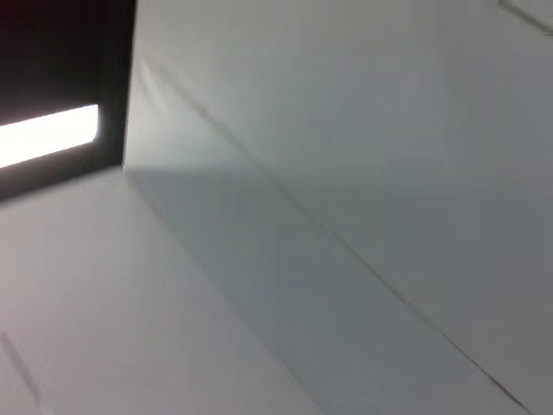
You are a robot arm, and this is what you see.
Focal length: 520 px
I need to know which of pixel (27,326) and pixel (522,232) is farther from the camera. pixel (27,326)
Pixel (206,270) is how far from the camera? 1140 millimeters
Which is further off, pixel (504,381) or pixel (284,328)? pixel (284,328)
depth from camera for pixel (320,333) 947 millimeters
Guess how far pixel (511,239) is from the lens. 649 millimeters
what's the real distance pixel (320,333) to pixel (27,326) 521 millimeters
